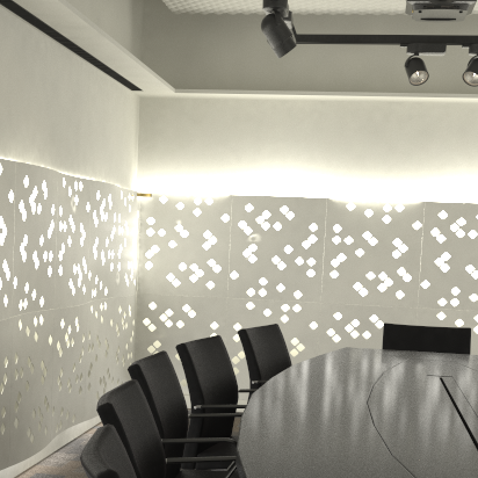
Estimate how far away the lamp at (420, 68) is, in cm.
478.9
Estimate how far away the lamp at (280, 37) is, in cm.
427.0
